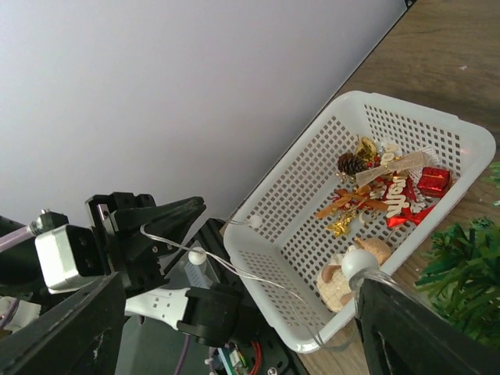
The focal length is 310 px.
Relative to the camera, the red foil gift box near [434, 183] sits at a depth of 42 cm.
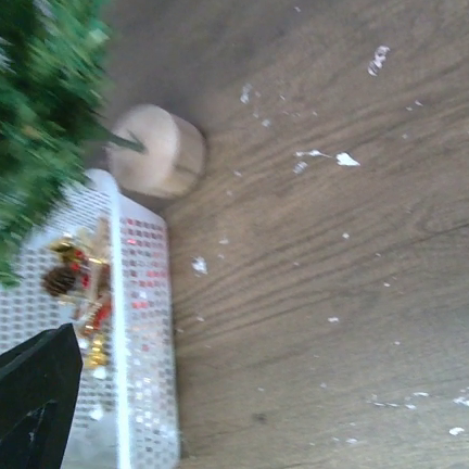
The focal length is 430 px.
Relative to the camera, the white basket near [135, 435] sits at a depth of 38 cm.
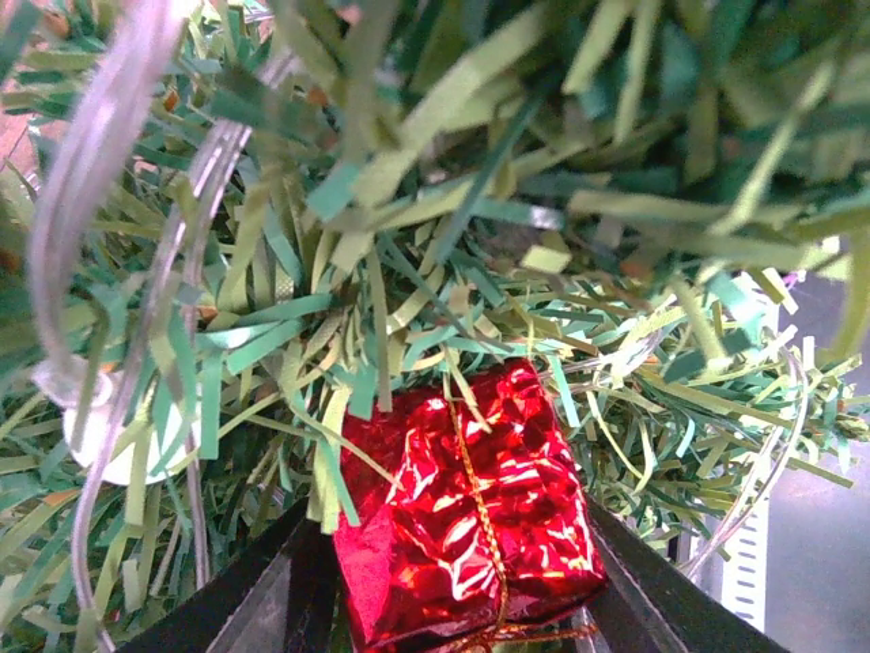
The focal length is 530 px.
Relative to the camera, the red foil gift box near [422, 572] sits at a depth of 7 cm.
